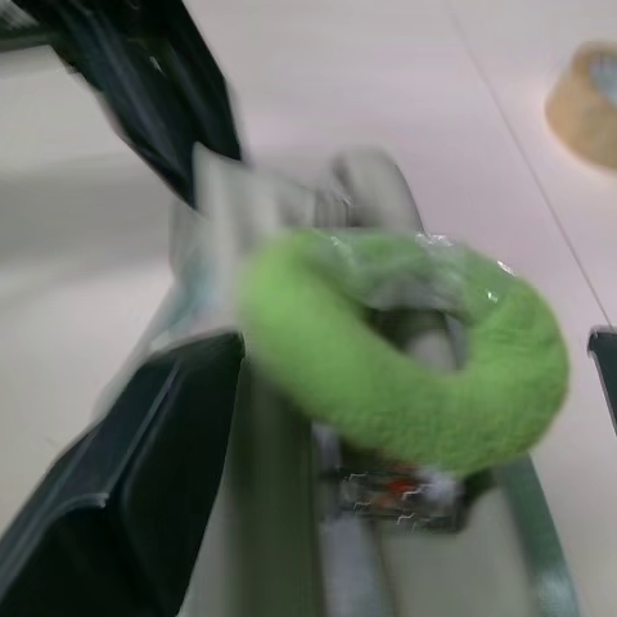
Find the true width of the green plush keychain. ~6.6 cm
